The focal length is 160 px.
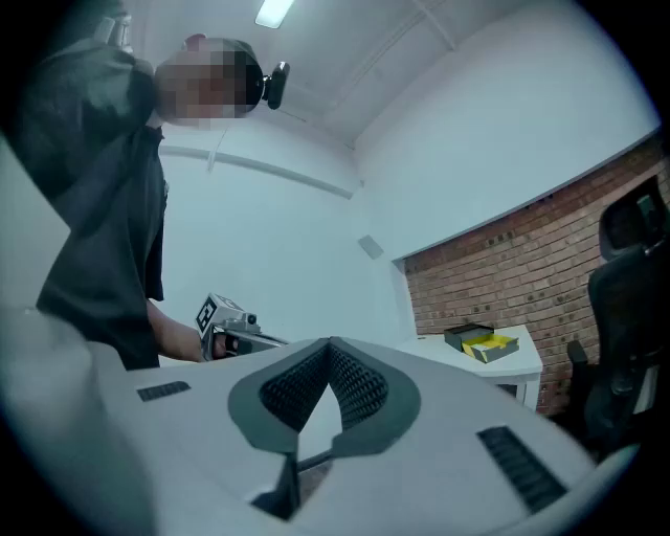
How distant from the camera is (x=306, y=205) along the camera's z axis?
4.024 ft

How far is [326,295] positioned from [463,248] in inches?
41.57

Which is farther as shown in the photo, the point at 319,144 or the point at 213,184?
the point at 319,144

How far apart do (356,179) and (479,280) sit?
1562 millimetres

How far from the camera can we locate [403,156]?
4.123ft

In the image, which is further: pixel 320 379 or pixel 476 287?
pixel 476 287

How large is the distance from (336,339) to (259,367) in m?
0.053

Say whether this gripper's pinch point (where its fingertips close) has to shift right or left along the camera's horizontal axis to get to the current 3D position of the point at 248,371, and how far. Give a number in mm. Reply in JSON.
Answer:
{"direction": "left", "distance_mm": 34}

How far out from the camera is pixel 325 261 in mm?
1156

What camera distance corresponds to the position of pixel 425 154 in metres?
1.067

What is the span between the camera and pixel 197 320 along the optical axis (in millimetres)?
221

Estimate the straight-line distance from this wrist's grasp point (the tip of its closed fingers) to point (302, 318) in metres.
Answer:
0.895

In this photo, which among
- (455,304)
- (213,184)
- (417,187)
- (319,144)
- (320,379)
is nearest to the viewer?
(320,379)

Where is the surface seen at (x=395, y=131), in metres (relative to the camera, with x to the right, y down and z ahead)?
(0.651, -1.412, 1.330)

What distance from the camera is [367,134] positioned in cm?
168.5

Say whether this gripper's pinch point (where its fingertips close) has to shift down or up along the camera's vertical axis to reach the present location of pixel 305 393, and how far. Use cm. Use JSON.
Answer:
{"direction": "down", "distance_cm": 2.3}

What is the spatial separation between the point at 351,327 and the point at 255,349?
986mm

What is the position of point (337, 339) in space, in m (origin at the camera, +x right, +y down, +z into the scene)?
(0.002, 0.052, 0.101)

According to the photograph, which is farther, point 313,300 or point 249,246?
point 313,300

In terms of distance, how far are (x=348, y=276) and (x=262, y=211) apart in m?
0.790

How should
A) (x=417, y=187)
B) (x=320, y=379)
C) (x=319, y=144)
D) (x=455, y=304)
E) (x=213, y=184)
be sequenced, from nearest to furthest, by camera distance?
(x=320, y=379) → (x=213, y=184) → (x=455, y=304) → (x=417, y=187) → (x=319, y=144)

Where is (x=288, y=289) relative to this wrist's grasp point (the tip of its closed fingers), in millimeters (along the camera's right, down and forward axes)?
(-275, 107, 838)

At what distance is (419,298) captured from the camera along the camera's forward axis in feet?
4.056

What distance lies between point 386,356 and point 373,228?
1431 millimetres

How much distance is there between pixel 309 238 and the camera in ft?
3.756

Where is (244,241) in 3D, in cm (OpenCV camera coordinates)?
(-54.7, -13.6, 88.3)

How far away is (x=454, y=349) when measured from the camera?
2.199 ft
